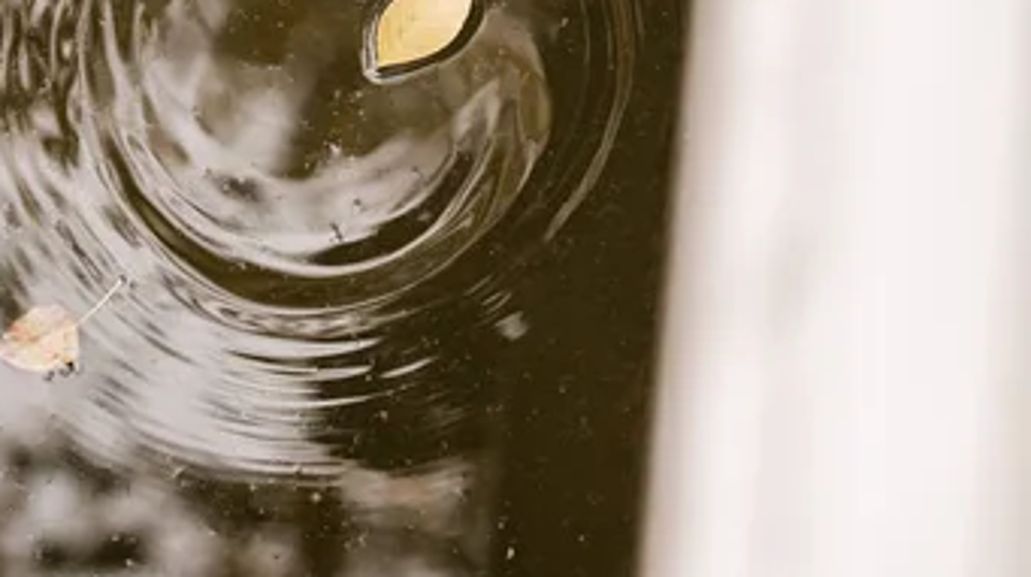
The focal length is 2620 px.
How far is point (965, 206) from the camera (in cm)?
99.7
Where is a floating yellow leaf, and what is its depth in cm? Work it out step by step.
Location: (46, 336)
Edge pixels: (1, 357), (122, 285)
Size in pixels = sqrt((122 - 1)^2 + (357 - 285)^2) = 141 px
True size ≈ 5.3 cm
Distance from the camera = focal length * true size / size in pixels = 2620 * 5.3 / 141 = 98.5 cm
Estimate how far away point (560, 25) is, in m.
0.994
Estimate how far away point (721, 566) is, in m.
0.993
